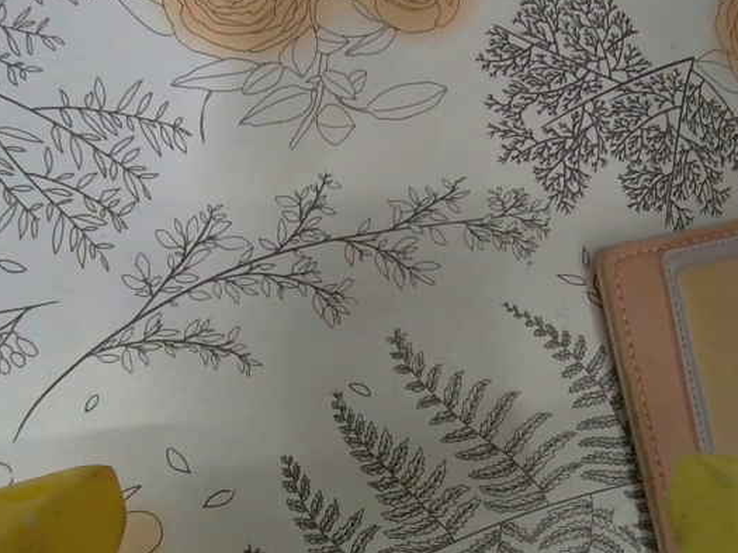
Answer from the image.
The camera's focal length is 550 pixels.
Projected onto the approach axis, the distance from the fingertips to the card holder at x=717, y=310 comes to 5 centimetres.
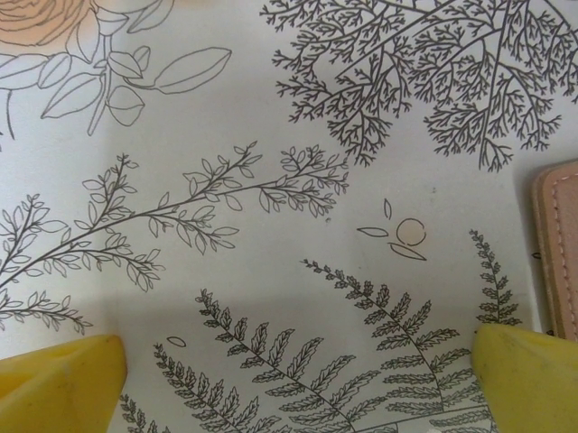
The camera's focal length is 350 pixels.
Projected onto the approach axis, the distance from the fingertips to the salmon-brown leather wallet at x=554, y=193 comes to 1 centimetre.
